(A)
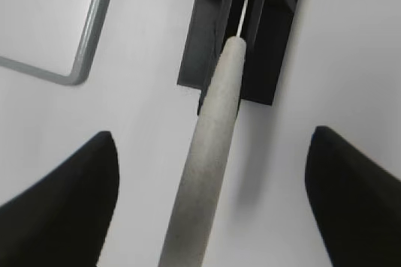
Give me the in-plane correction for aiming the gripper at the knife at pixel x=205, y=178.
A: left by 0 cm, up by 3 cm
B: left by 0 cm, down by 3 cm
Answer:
B
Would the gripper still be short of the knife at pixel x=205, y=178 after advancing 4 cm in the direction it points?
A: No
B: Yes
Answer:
A
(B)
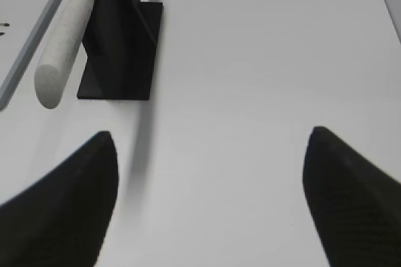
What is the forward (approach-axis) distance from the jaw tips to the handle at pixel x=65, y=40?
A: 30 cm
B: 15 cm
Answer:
B
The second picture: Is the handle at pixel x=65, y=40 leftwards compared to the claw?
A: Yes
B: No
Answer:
A
